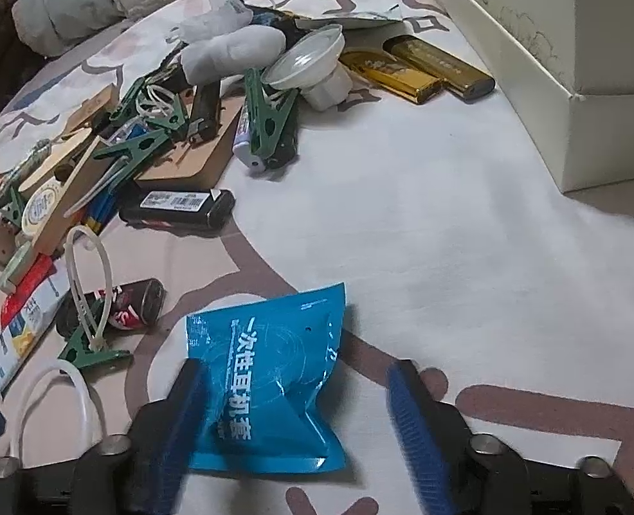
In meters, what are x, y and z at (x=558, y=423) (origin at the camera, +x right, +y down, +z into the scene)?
(0.071, 0.048, 0.093)

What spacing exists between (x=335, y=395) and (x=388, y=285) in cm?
4.3

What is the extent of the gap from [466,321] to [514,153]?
85 millimetres

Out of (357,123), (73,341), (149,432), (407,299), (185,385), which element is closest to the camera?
(149,432)

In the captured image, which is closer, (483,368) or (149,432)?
(149,432)

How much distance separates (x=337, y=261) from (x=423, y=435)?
0.276 ft

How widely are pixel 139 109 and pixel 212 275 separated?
0.183 metres

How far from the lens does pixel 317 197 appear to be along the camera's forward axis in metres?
0.179

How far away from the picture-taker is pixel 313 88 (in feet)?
0.678

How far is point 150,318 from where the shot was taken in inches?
6.58

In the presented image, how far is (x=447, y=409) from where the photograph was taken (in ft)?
0.292

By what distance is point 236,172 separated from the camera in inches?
8.42

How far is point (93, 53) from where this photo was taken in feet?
2.071

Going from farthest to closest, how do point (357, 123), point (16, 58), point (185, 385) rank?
1. point (16, 58)
2. point (357, 123)
3. point (185, 385)

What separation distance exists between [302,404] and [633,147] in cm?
15.7

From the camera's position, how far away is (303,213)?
0.580ft

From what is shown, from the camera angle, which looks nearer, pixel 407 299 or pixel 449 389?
pixel 449 389

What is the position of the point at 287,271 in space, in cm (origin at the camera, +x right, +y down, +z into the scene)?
(-1.2, 0.5, 16.1)

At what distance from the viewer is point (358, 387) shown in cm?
12.4

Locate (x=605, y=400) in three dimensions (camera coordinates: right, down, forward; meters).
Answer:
(0.088, 0.042, 0.091)

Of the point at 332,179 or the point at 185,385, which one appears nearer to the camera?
the point at 185,385

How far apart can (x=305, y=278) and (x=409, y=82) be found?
0.122m

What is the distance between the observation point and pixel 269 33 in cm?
21.0
